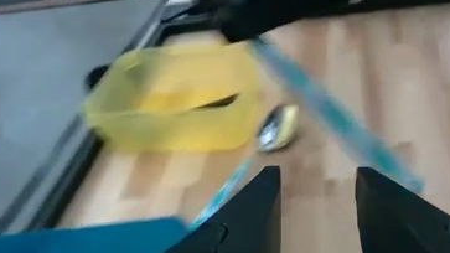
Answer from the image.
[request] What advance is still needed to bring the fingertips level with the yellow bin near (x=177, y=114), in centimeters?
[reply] 29
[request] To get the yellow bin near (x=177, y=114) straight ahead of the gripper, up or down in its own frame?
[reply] down
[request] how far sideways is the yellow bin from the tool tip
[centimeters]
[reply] left: 12
